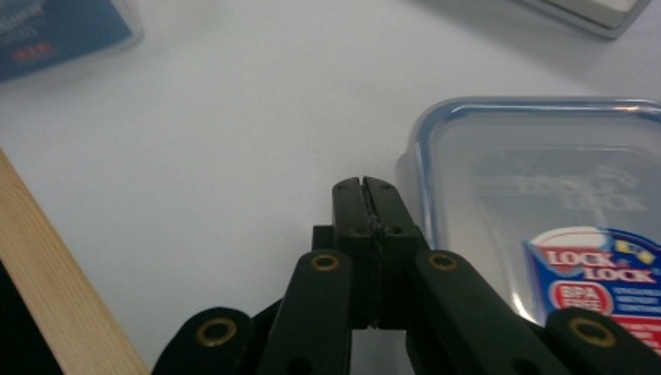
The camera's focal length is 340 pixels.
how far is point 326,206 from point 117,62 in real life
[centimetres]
About 15.5cm

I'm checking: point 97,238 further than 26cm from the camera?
No

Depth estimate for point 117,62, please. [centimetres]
About 20.1cm

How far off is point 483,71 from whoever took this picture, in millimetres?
About 185mm

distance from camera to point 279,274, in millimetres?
About 143mm

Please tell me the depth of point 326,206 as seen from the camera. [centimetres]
About 15.5cm

